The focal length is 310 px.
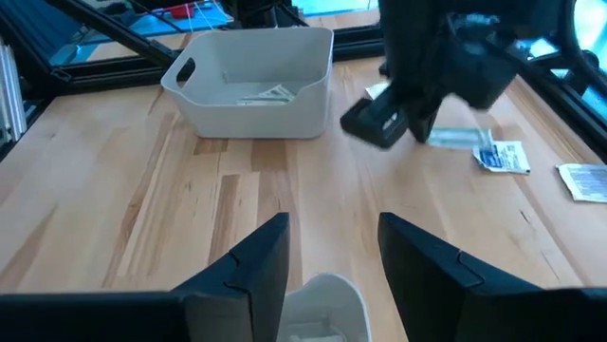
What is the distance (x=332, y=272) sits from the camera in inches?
10.59

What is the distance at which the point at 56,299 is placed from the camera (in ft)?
0.114

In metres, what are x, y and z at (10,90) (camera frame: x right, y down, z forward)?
(-0.435, -0.119, 0.442)

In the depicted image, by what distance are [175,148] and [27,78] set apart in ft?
1.005

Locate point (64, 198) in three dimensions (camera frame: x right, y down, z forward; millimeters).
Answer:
(-290, 30, 358)

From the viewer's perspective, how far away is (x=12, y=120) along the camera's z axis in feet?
1.448

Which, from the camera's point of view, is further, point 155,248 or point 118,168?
point 118,168

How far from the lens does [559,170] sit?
1.034 feet

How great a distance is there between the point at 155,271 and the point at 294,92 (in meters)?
0.288

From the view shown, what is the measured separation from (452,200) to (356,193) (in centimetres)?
9.6

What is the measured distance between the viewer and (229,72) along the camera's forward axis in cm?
47.0

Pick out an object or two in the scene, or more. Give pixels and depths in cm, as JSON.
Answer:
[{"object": "small square sachet", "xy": [502, 156], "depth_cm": 33.6}]

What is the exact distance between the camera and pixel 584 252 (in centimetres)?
25.8

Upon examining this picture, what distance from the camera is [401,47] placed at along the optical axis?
9.95 inches

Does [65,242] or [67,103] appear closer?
[65,242]

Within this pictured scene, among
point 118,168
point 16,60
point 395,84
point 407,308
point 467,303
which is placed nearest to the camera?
point 467,303

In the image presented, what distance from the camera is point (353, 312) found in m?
0.186

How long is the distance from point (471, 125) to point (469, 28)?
0.529ft
